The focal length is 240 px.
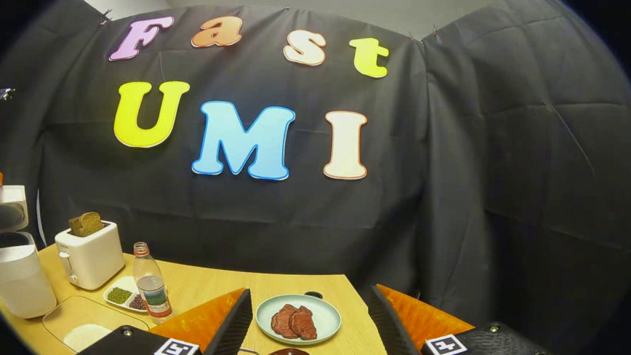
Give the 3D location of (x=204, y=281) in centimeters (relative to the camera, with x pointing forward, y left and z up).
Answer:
(56.2, 32.5, -34.3)

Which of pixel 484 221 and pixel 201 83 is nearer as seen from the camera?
pixel 484 221

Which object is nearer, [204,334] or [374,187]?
[204,334]

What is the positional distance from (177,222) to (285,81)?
0.73 meters

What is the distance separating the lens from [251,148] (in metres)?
0.79

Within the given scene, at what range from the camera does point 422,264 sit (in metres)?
0.72

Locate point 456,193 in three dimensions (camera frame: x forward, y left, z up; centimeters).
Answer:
(70.6, -49.5, -5.4)

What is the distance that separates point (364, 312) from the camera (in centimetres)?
48.3

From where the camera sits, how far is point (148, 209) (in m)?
0.70

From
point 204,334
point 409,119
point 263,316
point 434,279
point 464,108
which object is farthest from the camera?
point 409,119

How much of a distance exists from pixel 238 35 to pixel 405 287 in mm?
1373

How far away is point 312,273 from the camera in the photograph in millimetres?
793

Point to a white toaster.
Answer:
(89, 255)

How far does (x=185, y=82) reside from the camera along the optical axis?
739 millimetres

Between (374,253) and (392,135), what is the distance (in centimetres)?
53.6

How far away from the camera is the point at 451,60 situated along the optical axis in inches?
31.92

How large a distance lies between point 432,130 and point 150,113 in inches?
44.60

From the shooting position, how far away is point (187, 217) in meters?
0.73

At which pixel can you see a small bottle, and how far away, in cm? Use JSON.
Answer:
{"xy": [150, 283], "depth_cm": 31.6}
